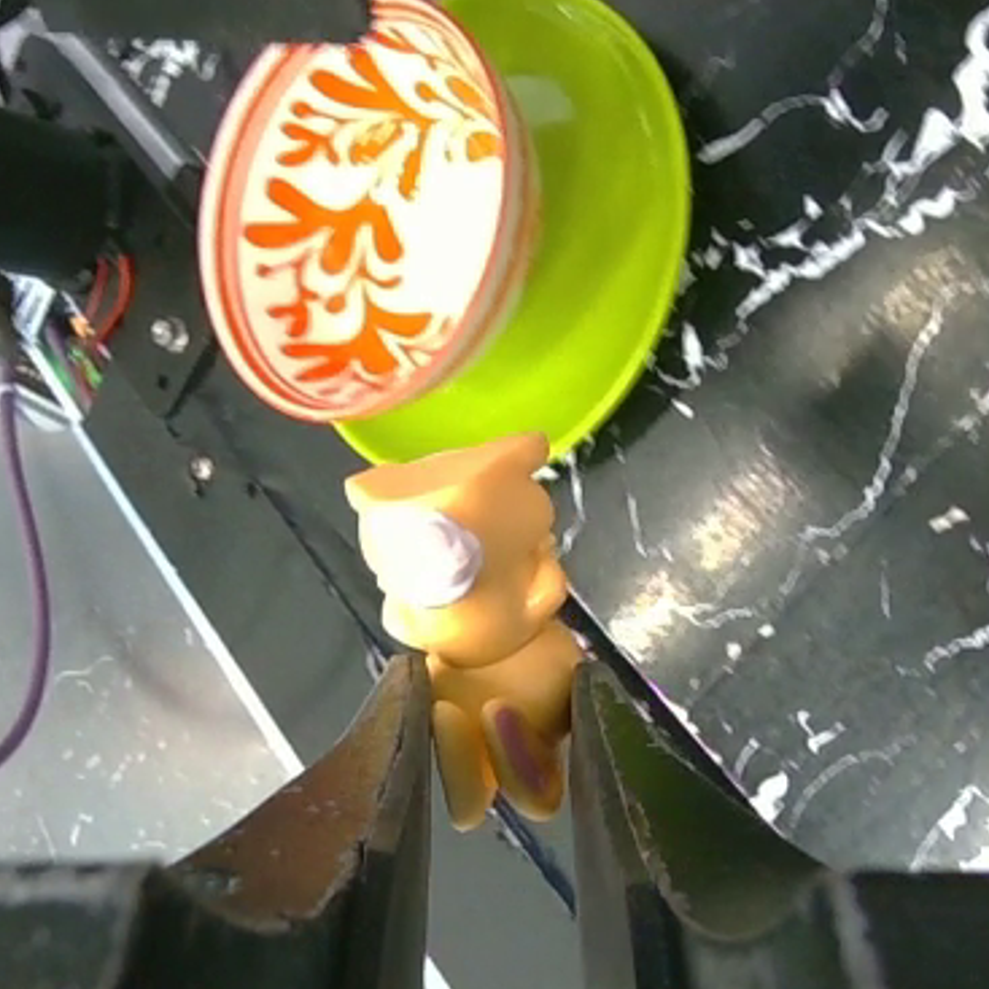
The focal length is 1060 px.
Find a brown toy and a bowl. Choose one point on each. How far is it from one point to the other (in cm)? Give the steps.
Brown toy: pixel (456, 526), depth ≈ 12.8 cm
Bowl: pixel (373, 165), depth ≈ 32.7 cm
Offset in the image plane ≈ 12.0 cm
Depth offset = 32.7 - 12.8 = 19.9 cm
Total distance = sqrt(offset in the image plane^2 + depth offset^2) = sqrt(12.0^2 + 19.9^2) = 23.2 cm
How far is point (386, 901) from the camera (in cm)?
6.7
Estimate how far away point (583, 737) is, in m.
0.108
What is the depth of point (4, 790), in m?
0.506
